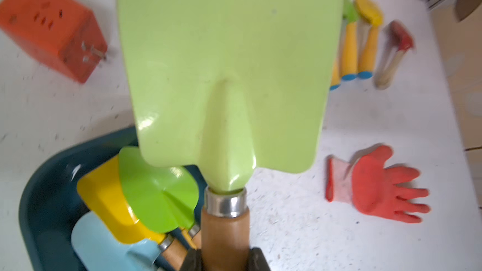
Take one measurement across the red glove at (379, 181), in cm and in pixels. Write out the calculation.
Physical size ≈ 12.5 cm
Opposite edges: (373, 215), (387, 146)
Apparent size = √((387 − 373)² + (215 − 146)²) = 70 px
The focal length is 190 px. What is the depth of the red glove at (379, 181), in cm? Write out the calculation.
Distance = focal length × physical size ÷ apparent size = 190 × 12.5 ÷ 70 = 33.9 cm
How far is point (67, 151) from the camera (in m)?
0.165
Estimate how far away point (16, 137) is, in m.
0.203
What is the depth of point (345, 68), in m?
0.350
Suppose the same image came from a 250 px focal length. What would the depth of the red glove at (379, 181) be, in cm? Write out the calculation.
Distance = focal length × physical size ÷ apparent size = 250 × 12.5 ÷ 70 = 44.6 cm
